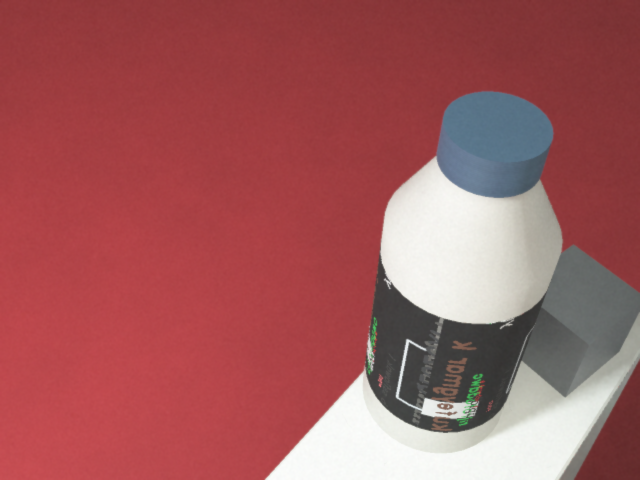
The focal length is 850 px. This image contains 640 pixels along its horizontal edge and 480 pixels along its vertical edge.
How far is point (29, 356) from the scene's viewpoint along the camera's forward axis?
581 millimetres

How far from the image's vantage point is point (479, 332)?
25.5 cm

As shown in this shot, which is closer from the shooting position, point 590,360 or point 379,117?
point 590,360

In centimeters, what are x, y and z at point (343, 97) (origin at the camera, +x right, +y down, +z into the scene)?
(2.2, -13.2, 78.8)

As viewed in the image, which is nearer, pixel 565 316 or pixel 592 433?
pixel 565 316

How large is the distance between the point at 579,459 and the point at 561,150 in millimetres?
400

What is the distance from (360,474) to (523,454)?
6.1cm

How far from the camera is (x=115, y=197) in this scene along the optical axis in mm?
688

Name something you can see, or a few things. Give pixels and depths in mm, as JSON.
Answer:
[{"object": "bottle", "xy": [462, 276], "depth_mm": 241}]

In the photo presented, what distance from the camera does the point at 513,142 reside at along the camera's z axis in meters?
0.23

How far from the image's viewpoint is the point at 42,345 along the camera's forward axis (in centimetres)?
58.8

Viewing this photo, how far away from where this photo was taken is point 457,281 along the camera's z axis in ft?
0.80

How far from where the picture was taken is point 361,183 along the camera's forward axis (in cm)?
71.0

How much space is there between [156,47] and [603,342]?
62.3 centimetres

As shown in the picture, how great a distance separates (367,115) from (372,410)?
48.9cm

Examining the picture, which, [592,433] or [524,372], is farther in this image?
[592,433]

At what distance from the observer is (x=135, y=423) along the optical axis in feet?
1.80

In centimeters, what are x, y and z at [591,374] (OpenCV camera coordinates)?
(10.7, 5.3, 33.4)
